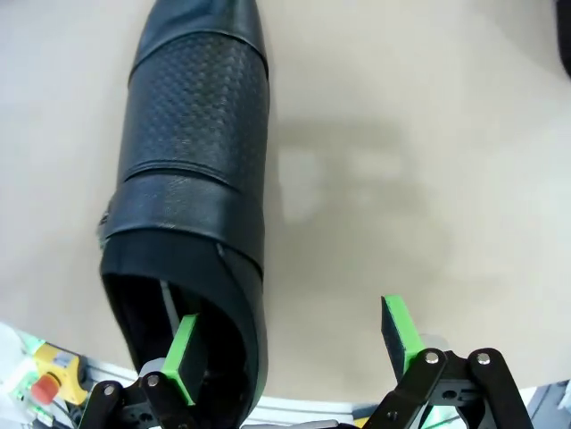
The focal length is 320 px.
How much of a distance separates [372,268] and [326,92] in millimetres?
117

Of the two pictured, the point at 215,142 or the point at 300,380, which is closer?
the point at 215,142

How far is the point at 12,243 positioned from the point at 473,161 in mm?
372

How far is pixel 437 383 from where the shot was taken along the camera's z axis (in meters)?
0.082

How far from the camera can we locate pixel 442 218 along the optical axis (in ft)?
0.662

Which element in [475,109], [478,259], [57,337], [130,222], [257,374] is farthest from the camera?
[57,337]

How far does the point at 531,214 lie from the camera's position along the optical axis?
0.656 feet

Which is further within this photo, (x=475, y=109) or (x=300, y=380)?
(x=300, y=380)

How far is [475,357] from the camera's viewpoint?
8.6cm

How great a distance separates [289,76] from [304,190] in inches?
2.79

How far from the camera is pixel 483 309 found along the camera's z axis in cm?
21.8

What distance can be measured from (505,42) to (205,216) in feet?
0.766

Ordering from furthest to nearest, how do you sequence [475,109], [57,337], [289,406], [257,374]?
[289,406], [57,337], [475,109], [257,374]

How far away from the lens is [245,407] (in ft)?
0.468

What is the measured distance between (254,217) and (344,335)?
5.14 inches

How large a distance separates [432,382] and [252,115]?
0.132 meters

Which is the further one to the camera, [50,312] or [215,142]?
[50,312]

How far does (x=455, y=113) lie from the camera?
0.609ft

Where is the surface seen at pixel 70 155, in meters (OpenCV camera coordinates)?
(-0.157, -0.046, 0.194)

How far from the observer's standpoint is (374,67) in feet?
0.593

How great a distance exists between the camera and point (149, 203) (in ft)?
0.372

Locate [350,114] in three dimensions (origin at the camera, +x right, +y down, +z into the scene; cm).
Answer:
(3.8, -6.4, 18.8)

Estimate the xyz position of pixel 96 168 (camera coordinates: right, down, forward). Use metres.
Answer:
(-0.132, -0.036, 0.196)
